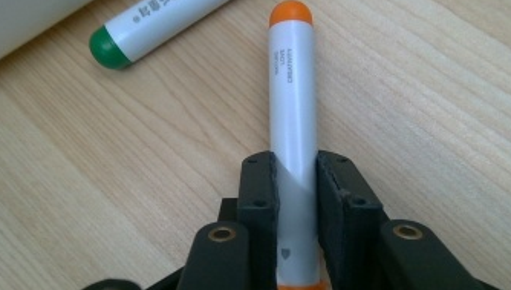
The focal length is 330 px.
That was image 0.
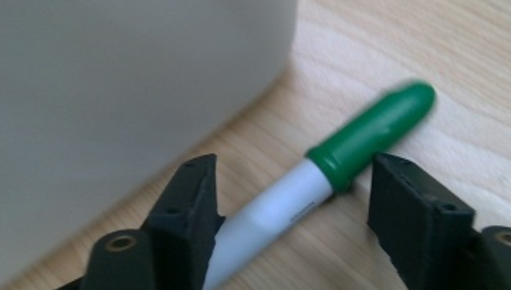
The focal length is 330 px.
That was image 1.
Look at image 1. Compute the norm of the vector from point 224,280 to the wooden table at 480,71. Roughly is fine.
Approximately 12 cm.
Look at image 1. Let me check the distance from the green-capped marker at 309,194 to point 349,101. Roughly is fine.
Approximately 4 cm.
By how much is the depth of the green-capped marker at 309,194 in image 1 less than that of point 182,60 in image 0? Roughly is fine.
2 cm.
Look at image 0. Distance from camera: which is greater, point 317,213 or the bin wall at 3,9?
The bin wall at 3,9.
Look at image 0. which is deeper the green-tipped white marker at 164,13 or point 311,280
The green-tipped white marker at 164,13.
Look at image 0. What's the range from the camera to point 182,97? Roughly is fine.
Approximately 12 cm.
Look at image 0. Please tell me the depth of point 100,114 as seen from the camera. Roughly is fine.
Approximately 12 cm.
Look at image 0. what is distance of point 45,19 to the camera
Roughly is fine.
Approximately 12 cm.
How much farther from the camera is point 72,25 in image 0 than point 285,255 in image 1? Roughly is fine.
2 cm.
